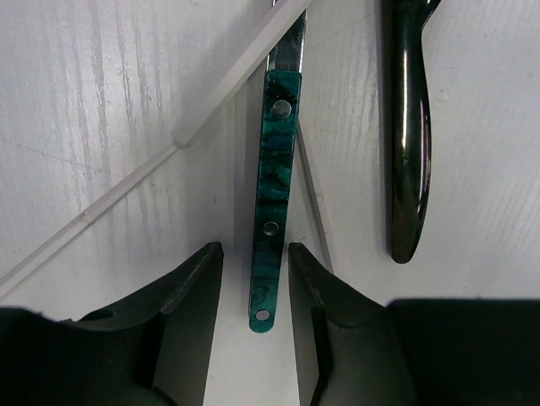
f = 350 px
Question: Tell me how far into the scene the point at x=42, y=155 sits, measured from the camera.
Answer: Depth: 12.5 centimetres.

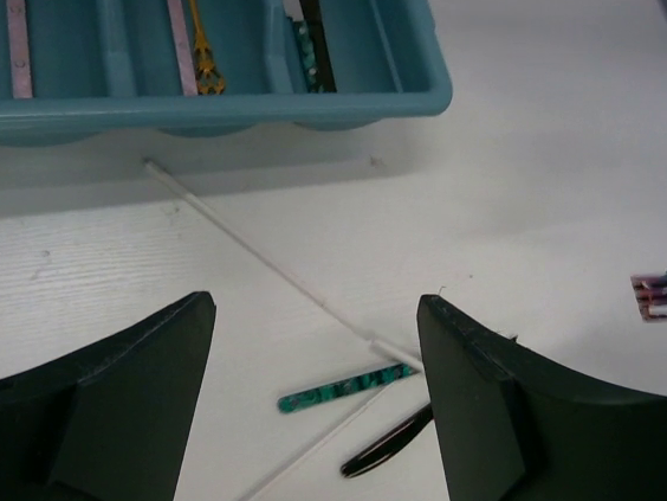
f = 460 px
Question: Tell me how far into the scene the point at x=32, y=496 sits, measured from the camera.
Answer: Depth: 6.5 centimetres.

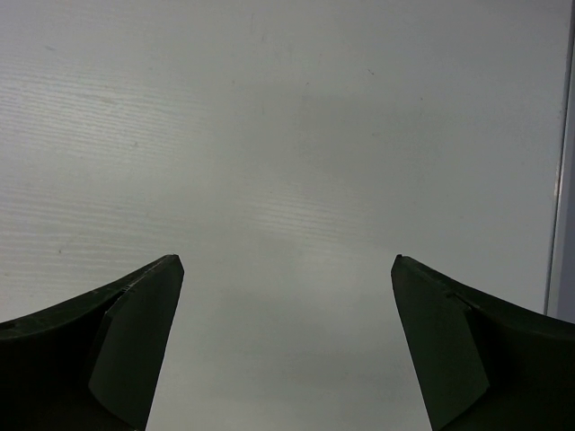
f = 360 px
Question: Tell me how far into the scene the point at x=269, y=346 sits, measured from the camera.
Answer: Depth: 26.2 centimetres.

